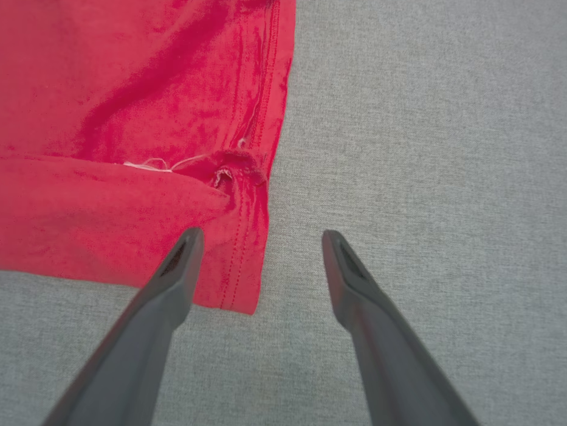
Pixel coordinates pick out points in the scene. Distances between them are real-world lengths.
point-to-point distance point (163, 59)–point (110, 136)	57 mm
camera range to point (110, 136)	163 mm
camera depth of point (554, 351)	174 mm
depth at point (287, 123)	182 mm
